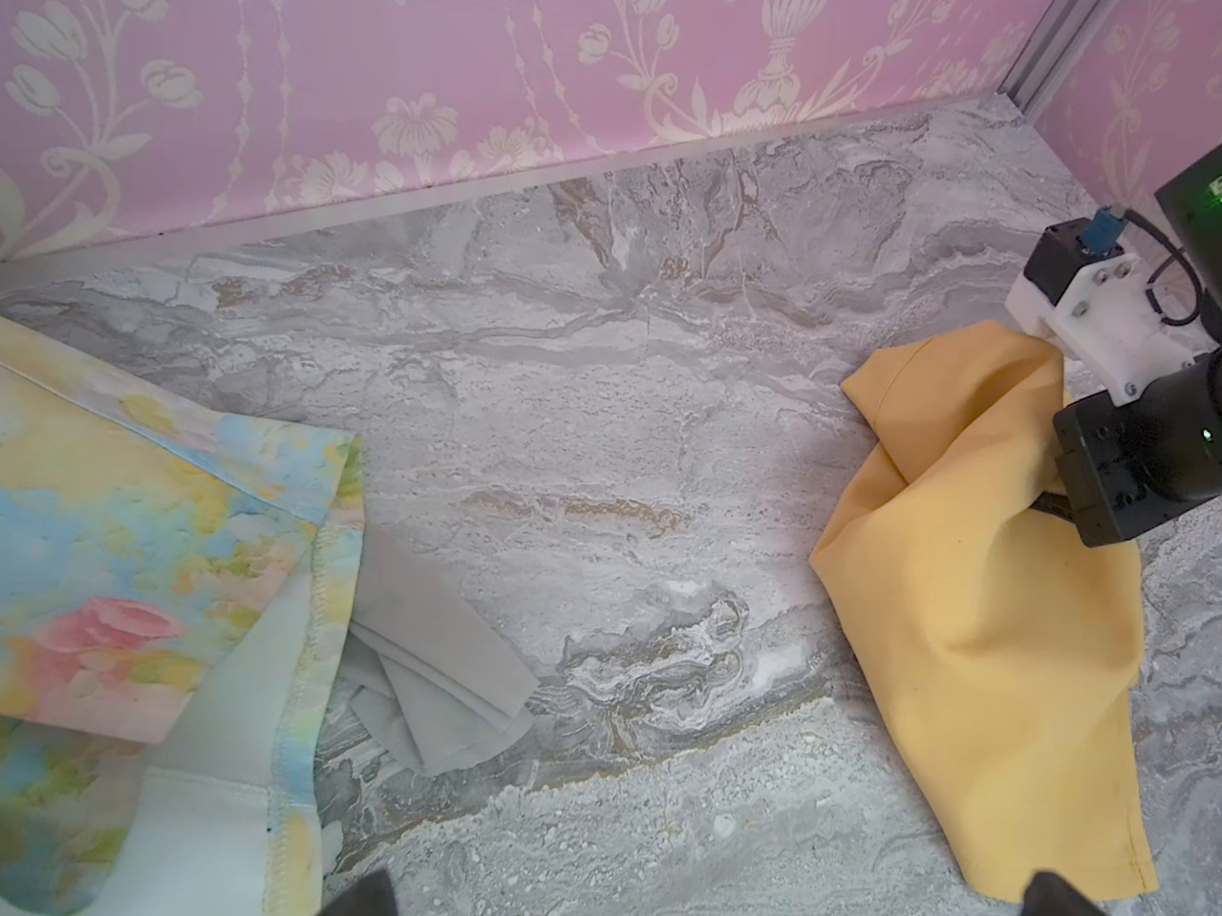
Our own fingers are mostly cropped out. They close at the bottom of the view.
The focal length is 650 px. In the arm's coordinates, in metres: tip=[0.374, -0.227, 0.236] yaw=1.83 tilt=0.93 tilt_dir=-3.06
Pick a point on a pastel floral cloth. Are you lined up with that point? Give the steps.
Pastel floral cloth: at (55, 531)
Going straight down, the gripper lands at: (584, 889)
Offset right in the image ≈ -0.191 m
Offset up in the image ≈ 0.104 m
Image right, in the arm's axes = (cos(yaw), sin(yaw)) = (cos(1.83), sin(1.83)) = (-0.256, 0.967)
Image up, in the arm's axes = (-sin(yaw), cos(yaw)) = (-0.967, -0.256)
Move = offset right * image right + offset up * image up = -0.191 * (-0.256, 0.967) + 0.104 * (-0.967, -0.256) = (-0.052, -0.211) m
Target = tip + move = (0.374, -0.227) + (-0.052, -0.211) = (0.322, -0.438) m
Distance to move = sqrt((-0.052)^2 + (-0.211)^2) = 0.217 m
Lined up (within 0.02 m)? 0.217 >= 0.02, so no
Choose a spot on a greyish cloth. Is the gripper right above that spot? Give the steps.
Greyish cloth: at (443, 682)
Going straight down, the gripper lands at: (584, 889)
Offset right in the image ≈ -0.069 m
Offset up in the image ≈ 0.077 m
Image right, in the arm's axes = (cos(yaw), sin(yaw)) = (cos(1.83), sin(1.83)) = (-0.256, 0.967)
Image up, in the arm's axes = (-sin(yaw), cos(yaw)) = (-0.967, -0.256)
Move = offset right * image right + offset up * image up = -0.069 * (-0.256, 0.967) + 0.077 * (-0.967, -0.256) = (-0.057, -0.086) m
Target = tip + move = (0.374, -0.227) + (-0.057, -0.086) = (0.317, -0.313) m
Distance to move = sqrt((-0.057)^2 + (-0.086)^2) = 0.103 m
Lined up (within 0.02 m)? 0.103 >= 0.02, so no
